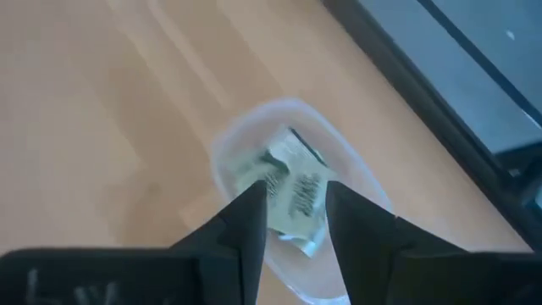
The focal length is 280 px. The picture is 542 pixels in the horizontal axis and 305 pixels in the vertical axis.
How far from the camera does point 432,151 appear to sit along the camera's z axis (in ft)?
0.845

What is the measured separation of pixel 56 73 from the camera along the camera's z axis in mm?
239

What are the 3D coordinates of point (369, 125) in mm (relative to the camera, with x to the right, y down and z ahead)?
(90, -25, 255)

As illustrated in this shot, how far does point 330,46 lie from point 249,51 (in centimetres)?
8.2

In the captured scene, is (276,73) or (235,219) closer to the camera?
(235,219)

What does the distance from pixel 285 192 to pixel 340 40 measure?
172 mm

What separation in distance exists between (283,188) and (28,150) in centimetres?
20.6

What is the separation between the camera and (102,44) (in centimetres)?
25.2

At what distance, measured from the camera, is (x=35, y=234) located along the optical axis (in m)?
0.199

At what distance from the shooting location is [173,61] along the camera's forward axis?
25.5cm

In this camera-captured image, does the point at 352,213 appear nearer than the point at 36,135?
Yes

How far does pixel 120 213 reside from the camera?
0.212 metres

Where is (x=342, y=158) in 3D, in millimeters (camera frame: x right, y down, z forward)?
(62, 5, 245)

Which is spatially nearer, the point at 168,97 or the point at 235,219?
the point at 235,219

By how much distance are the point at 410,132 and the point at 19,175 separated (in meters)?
0.330

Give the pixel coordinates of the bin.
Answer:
[364, 191]

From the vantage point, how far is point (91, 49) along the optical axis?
0.249 m

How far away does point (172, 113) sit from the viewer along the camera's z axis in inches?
9.50
